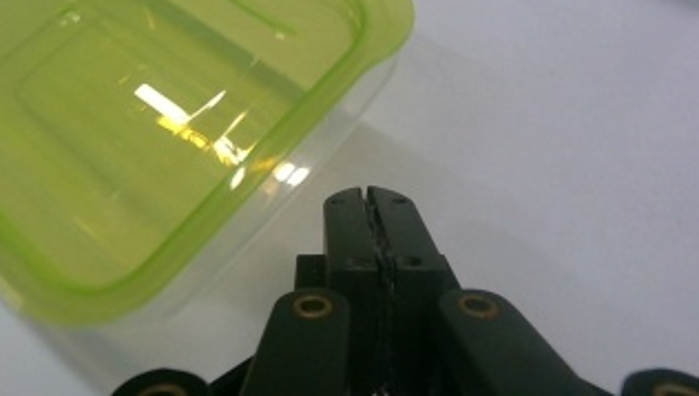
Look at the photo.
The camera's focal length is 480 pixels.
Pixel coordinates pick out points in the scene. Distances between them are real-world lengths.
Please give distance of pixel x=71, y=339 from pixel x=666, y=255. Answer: 182 mm.
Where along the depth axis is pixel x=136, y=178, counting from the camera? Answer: 160 mm.
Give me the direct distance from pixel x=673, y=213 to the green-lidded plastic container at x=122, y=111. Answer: 188 mm.
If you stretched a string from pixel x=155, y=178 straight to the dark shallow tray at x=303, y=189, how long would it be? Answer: I can't find the dark shallow tray in this picture.
